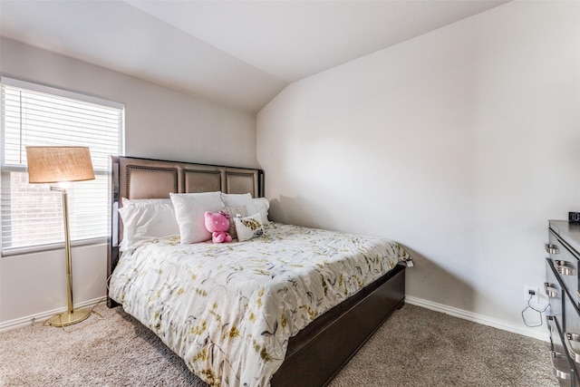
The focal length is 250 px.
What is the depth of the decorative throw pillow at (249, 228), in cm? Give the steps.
Endpoints: (235, 230), (263, 224)
Real span ≈ 27.4 cm
Apparent span = √((263 − 235)² + (230 − 224)²) = 29 px
Depth = focal length × real span / apparent span = 250 × 27.4 / 29 = 236.2 cm
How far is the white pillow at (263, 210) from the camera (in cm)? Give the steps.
Endpoints: (261, 197), (266, 224)
Real span ≈ 36.4 cm
Apparent span = √((266 − 261)² + (224 − 197)²) = 27 px
Depth = focal length × real span / apparent span = 250 × 36.4 / 27 = 337.0 cm
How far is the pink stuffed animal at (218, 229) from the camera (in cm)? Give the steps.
Endpoints: (219, 211), (219, 243)
Real span ≈ 29.1 cm
Apparent span = 243 − 211 = 32 px
Depth = focal length × real span / apparent span = 250 × 29.1 / 32 = 227.3 cm
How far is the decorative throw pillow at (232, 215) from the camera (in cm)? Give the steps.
Endpoints: (235, 206), (235, 238)
Real span ≈ 33.2 cm
Apparent span = 238 − 206 = 32 px
Depth = focal length × real span / apparent span = 250 × 33.2 / 32 = 259.4 cm
